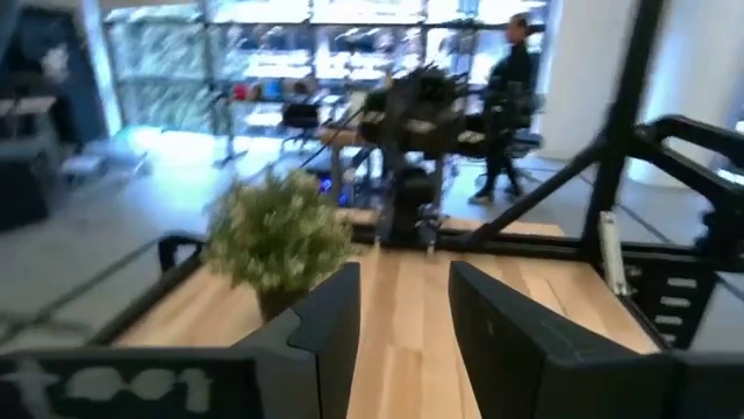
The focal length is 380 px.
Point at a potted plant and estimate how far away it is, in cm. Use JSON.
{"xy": [277, 246], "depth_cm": 44.0}
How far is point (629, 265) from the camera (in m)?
0.738
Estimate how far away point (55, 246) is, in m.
2.455
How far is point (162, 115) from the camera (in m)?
4.539
